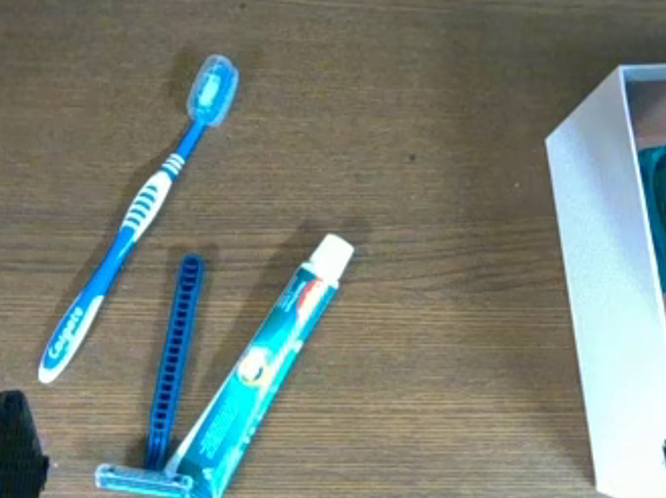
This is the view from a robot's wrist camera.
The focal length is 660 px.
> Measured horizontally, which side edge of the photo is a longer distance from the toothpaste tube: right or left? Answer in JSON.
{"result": "right"}
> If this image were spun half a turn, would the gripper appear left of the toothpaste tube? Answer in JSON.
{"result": "yes"}
